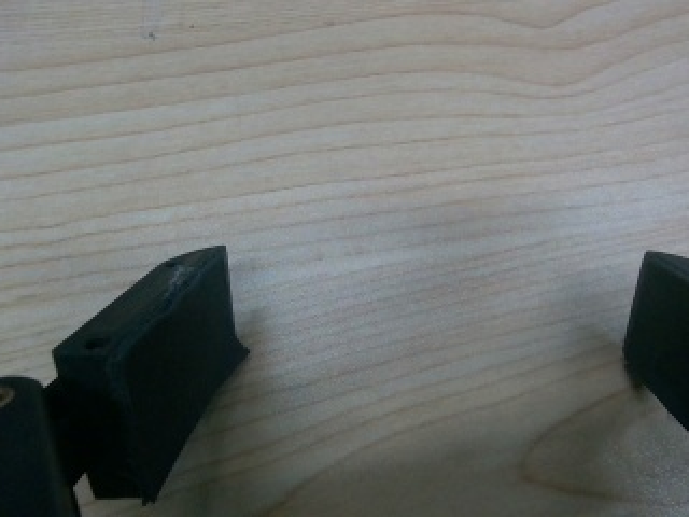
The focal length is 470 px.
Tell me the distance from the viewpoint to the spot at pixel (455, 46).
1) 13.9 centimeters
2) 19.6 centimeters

1

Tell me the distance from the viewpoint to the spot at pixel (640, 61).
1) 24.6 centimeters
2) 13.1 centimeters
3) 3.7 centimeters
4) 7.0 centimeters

2

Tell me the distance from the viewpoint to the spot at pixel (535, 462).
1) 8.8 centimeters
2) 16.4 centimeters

1

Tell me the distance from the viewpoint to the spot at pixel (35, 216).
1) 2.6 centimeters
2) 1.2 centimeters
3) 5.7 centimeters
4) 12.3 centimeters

4

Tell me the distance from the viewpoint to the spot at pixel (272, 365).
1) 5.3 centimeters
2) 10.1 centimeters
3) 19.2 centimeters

2

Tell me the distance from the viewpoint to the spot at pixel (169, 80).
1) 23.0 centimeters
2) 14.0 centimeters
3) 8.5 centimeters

2

